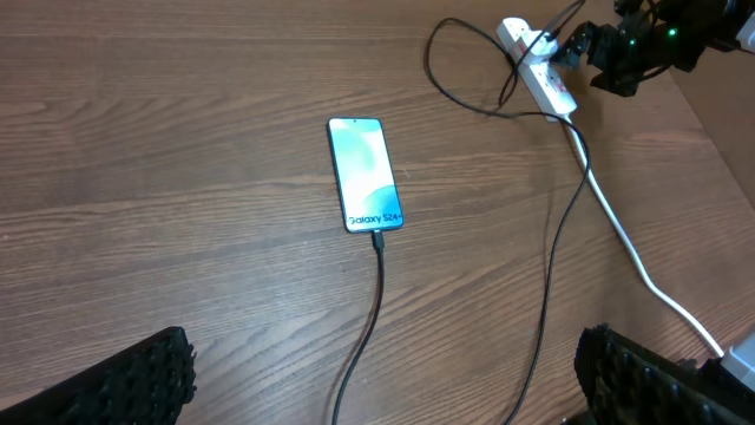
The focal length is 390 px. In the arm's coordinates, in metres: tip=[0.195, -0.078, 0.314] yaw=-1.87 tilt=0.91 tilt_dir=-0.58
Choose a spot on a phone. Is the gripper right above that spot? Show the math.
Phone: at (371, 204)
Spot straight below the gripper: (262, 369)
Error right in the picture ≈ 0.105 m
Error up in the picture ≈ 0.192 m
Picture right, in the arm's axes = (cos(yaw), sin(yaw)) = (cos(-1.87), sin(-1.87)) = (-0.295, -0.956)
Picture up, in the arm's axes = (-sin(yaw), cos(yaw)) = (0.956, -0.295)
Move = error right × picture right + error up × picture up = 0.105 × (-0.295, -0.956) + 0.192 × (0.956, -0.295) = (0.153, -0.157) m
Goal = tip + move = (0.195, -0.078) + (0.153, -0.157) = (0.348, -0.235) m
Distance to move = √(0.153² + (-0.157)²) = 0.219 m
Lined up (within 0.02 m)? 0.219 ≥ 0.02, so no
